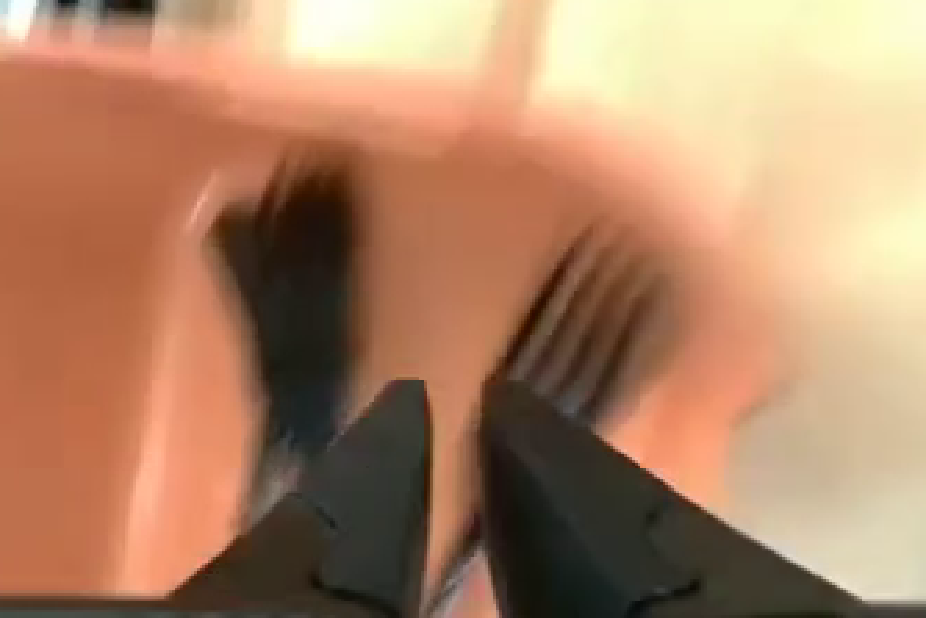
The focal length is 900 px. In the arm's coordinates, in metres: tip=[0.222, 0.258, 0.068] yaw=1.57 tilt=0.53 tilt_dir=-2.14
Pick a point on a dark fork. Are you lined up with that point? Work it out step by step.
Dark fork: at (586, 339)
Where the gripper would land: (604, 336)
Gap right in the image ≈ -0.004 m
Gap up in the image ≈ -0.001 m
Image right, in the arm's axes = (cos(yaw), sin(yaw)) = (cos(1.57), sin(1.57)) = (0.001, 1.000)
Image up, in the arm's axes = (-sin(yaw), cos(yaw)) = (-1.000, 0.001)
Move = gap right × image right + gap up × image up = -0.004 × (0.001, 1.000) + (-0.001) × (-1.000, 0.001) = (0.001, -0.004) m
New position = tip + move = (0.222, 0.258) + (0.001, -0.004) = (0.223, 0.254) m
Length of the move = √(0.001² + (-0.004)²) = 0.004 m
Lined up (within 0.02 m)? 0.004 < 0.02, so yes
